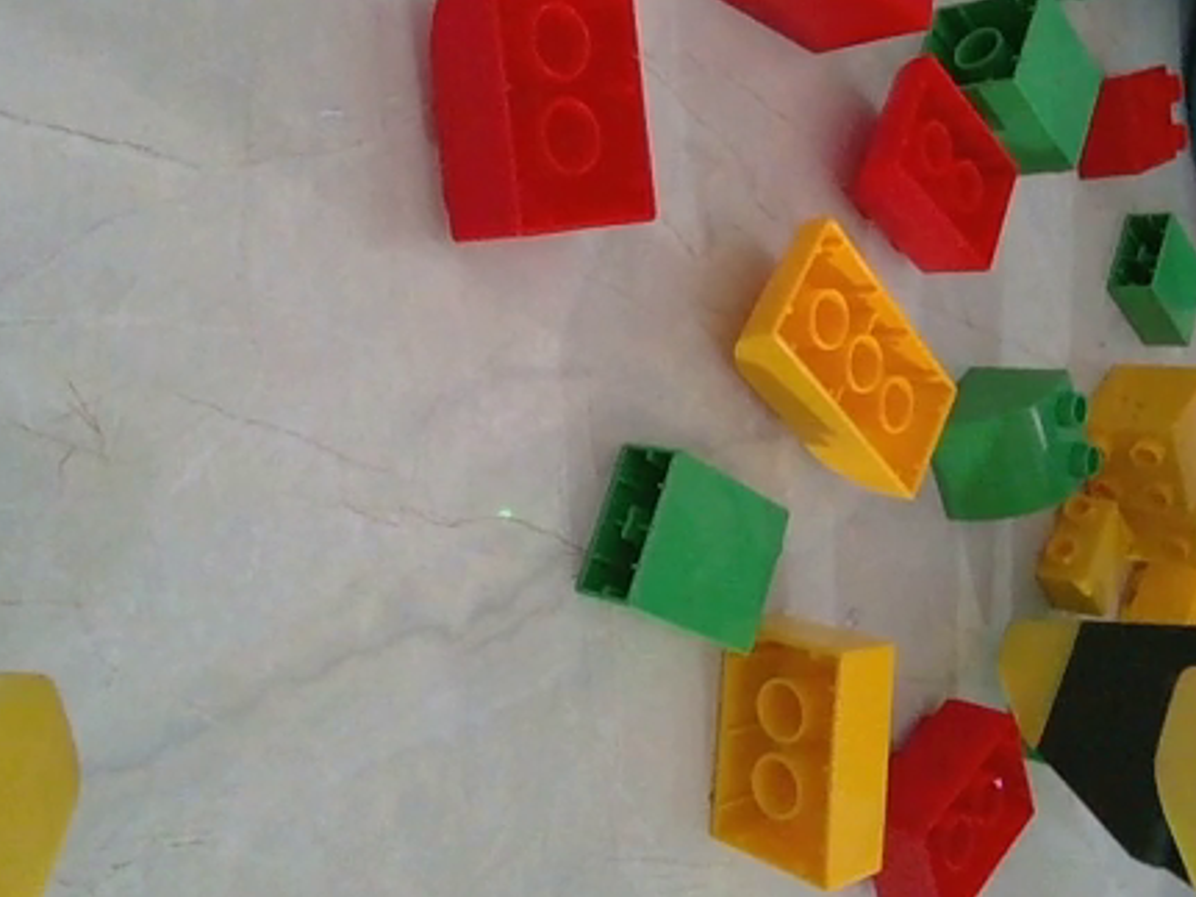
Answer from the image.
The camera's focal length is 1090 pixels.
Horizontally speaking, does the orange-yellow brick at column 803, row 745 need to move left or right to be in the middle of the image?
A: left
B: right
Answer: A
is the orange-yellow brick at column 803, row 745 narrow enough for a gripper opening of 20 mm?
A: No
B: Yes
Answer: A
